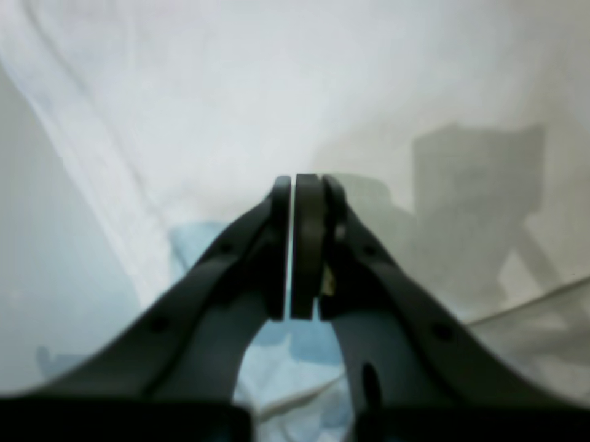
Q1. Estimate how far from the lens the point at 122,249 is. In millimeters, please. Number only.
A1. 141

Q2. Estimate how far from the lens the point at 407,100 is. In millimeters, please. Number only.
A2. 126

Q3. Estimate how far from the lens the point at 513,302 is. In millimeters, please. Number only.
A3. 143

Q4. Estimate how far from the lens the point at 466,342 is. In millimeters, please. Number only.
A4. 61

Q5. Estimate how far from the lens the point at 328,48 is. In millimeters, please. Number only.
A5. 124

